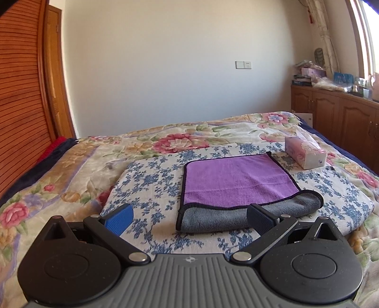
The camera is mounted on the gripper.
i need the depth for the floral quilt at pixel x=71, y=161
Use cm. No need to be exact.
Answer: Approximately 66 cm
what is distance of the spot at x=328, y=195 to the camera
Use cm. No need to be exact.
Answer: Approximately 33 cm
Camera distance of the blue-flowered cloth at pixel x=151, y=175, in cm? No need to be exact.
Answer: Approximately 53 cm
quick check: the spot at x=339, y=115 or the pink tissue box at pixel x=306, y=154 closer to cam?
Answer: The pink tissue box at pixel x=306, y=154
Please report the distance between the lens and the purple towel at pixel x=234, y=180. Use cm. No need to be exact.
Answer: Approximately 45 cm
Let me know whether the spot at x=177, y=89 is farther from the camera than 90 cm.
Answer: Yep
